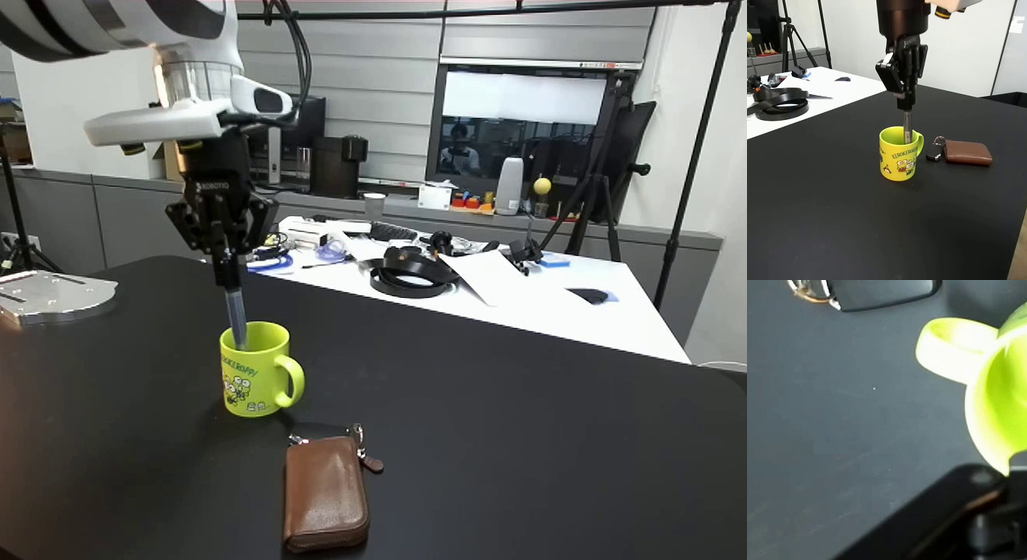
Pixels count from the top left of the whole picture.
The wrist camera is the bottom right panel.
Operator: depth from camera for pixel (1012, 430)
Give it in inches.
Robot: ~11.5 in
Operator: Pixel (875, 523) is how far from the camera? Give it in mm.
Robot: ~419 mm
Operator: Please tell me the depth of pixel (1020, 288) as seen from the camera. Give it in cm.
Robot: ~31.8 cm
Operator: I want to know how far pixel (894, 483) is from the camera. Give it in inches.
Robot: ~15.8 in
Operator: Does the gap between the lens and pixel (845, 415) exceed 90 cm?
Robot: nope
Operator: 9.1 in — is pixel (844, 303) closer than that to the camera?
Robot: nope
